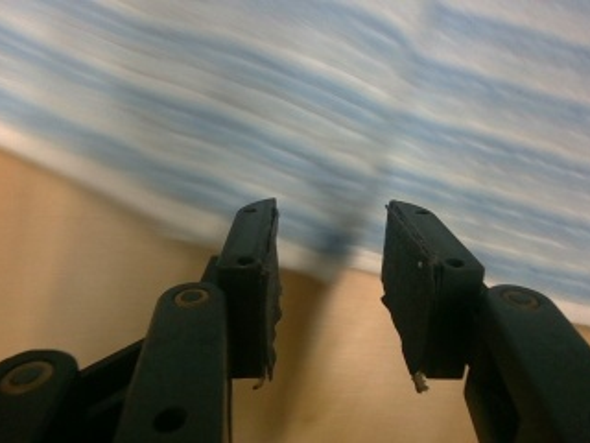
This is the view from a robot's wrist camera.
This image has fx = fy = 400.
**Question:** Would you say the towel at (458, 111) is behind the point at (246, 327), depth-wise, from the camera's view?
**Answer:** yes

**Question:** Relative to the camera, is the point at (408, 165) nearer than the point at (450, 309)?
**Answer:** no

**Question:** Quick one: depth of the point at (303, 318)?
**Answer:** around 13.9 cm

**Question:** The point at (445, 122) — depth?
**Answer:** around 13.7 cm

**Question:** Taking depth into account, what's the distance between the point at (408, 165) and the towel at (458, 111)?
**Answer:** around 2.5 cm

